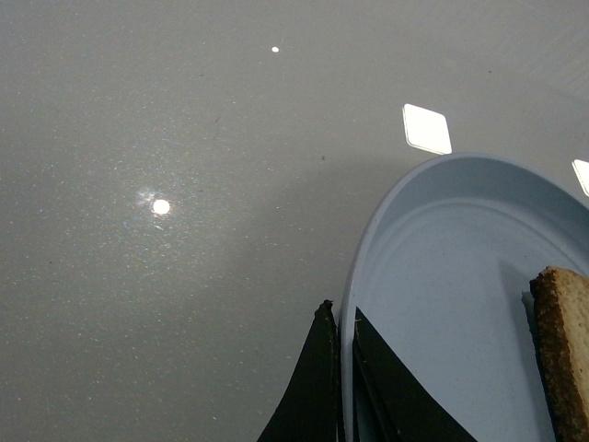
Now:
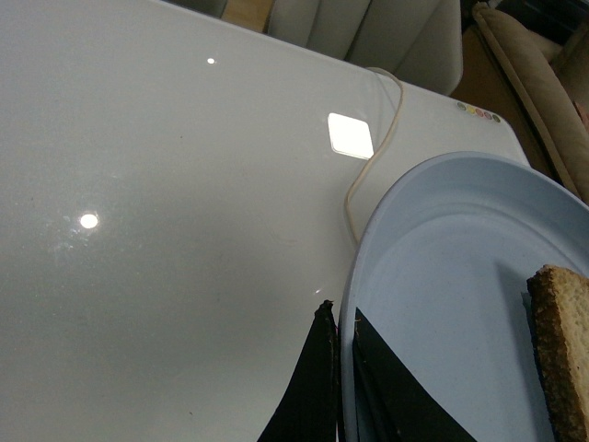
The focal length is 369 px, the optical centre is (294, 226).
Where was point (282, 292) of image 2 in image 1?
out of view
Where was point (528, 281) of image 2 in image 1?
moved
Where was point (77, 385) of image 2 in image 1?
out of view
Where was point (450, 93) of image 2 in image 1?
out of view
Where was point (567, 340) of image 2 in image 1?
moved
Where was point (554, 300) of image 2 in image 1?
moved
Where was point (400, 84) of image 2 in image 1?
out of view
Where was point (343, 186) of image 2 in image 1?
out of view
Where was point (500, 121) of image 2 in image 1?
out of view
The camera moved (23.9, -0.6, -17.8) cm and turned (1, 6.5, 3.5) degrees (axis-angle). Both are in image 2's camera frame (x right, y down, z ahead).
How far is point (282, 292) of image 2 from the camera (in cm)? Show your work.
In image 1: out of view, so can't triangulate
Depth ~ 41.3 cm
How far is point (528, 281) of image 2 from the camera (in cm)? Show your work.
In image 1: it moved, so can't triangulate
Depth ~ 16.4 cm
